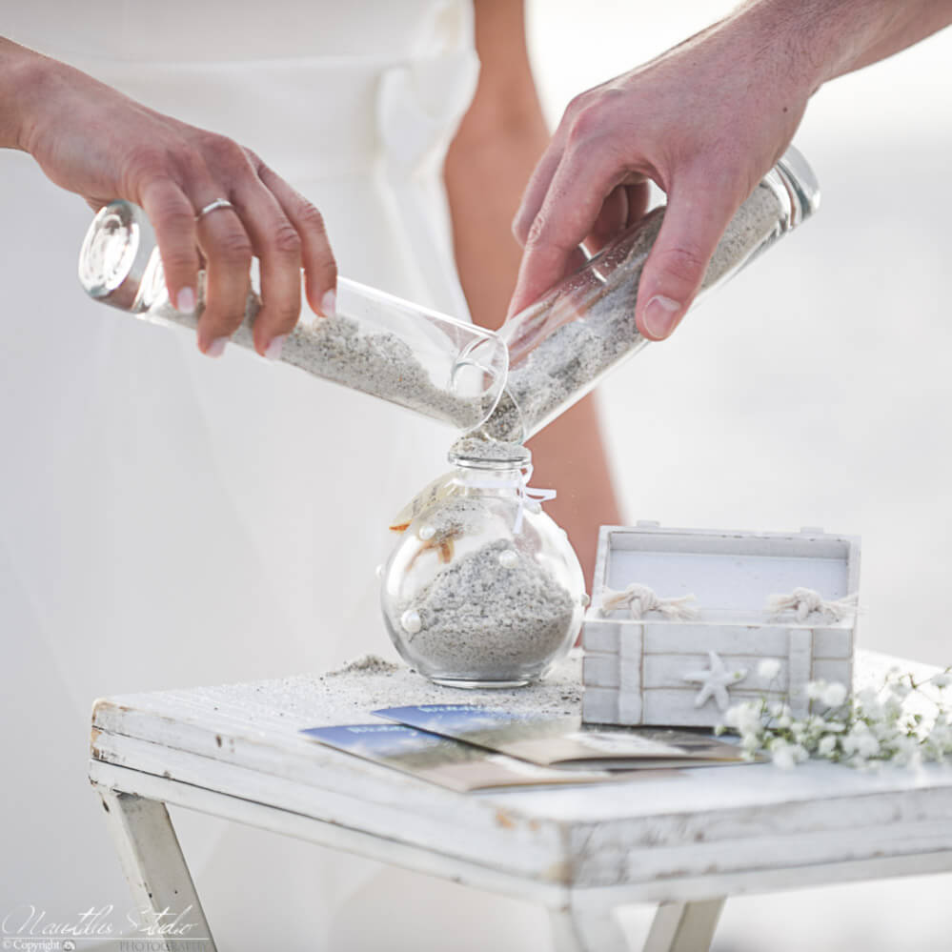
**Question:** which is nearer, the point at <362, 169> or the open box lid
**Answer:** The open box lid

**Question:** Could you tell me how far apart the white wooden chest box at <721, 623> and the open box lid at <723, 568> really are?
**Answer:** Approx. 0.066 m

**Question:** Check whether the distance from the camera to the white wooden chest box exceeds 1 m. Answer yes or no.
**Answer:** No

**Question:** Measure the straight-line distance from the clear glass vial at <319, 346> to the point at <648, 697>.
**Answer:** Approx. 0.184 m

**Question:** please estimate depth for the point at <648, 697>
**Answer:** Approx. 0.688 m

